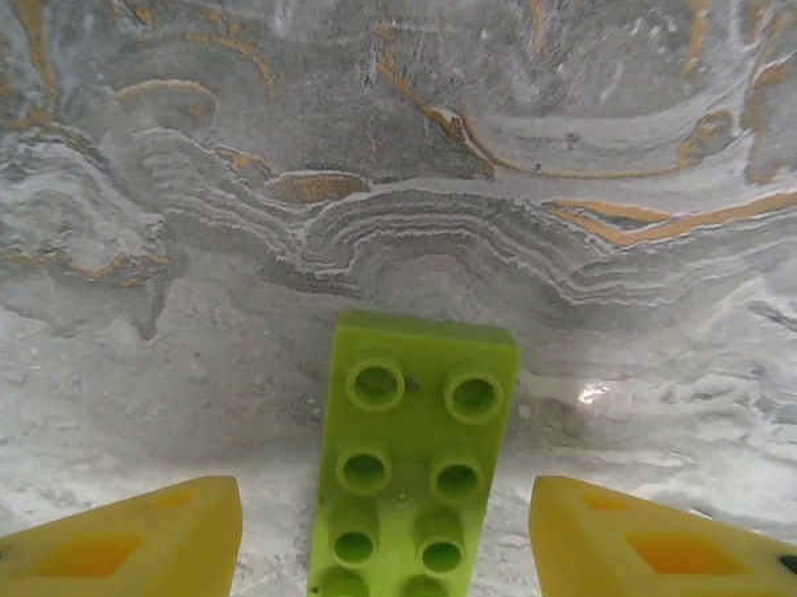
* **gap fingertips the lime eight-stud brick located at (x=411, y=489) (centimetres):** 0.6
